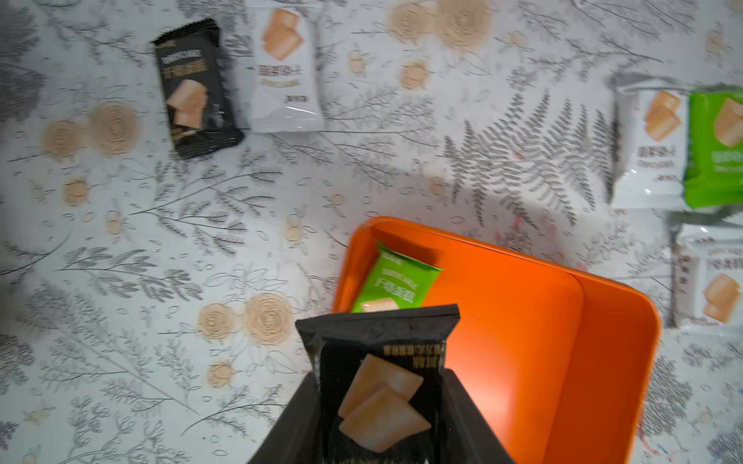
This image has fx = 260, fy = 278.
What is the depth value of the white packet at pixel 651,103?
18.7 centimeters

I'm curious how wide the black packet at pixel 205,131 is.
4.3 centimeters

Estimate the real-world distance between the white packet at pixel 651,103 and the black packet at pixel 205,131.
32.1 centimeters

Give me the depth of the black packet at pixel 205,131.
19.0 centimeters

